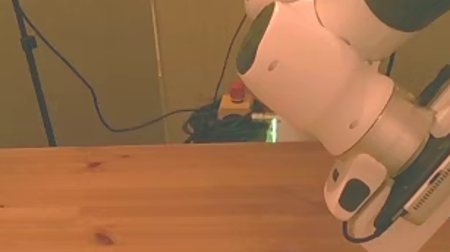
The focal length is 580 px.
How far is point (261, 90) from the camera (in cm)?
51.2
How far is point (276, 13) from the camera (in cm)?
49.8
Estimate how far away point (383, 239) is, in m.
0.56
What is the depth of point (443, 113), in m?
0.52
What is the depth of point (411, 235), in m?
0.55
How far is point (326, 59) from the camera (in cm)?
49.2
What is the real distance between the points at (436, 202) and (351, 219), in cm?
8.2
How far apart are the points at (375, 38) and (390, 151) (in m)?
0.10
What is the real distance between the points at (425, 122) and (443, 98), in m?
0.04
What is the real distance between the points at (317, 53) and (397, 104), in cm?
8.4
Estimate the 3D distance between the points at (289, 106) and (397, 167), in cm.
11.0
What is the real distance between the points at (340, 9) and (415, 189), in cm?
18.0
